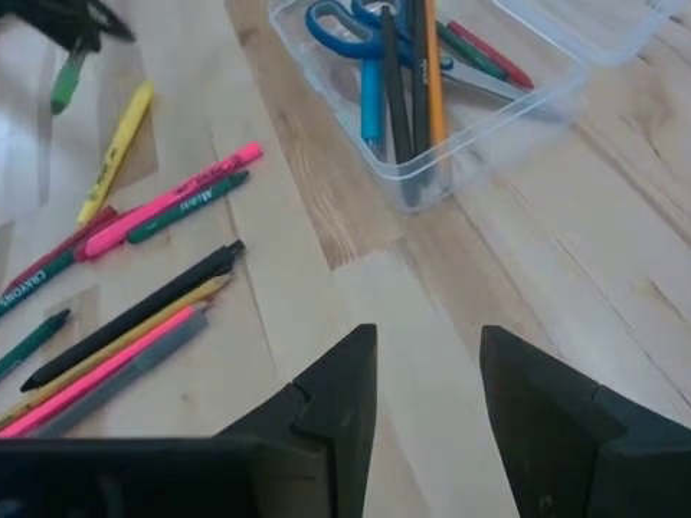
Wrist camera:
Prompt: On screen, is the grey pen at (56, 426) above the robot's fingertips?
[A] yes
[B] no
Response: [B]

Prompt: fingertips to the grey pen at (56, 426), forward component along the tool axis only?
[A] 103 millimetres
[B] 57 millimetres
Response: [A]

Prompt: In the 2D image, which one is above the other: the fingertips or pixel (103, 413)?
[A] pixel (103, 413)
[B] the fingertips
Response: [B]

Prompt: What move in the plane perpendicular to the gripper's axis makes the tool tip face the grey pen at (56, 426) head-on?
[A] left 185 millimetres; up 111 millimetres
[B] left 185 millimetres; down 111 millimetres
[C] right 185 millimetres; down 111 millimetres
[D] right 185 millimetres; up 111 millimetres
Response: [B]

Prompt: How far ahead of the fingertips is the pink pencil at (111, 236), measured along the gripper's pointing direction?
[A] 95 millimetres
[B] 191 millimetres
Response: [B]

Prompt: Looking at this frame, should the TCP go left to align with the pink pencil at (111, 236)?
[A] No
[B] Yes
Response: [B]

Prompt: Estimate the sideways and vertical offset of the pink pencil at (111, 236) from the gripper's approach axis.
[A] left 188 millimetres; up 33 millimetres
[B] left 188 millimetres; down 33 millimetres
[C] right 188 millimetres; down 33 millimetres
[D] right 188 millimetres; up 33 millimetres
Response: [B]

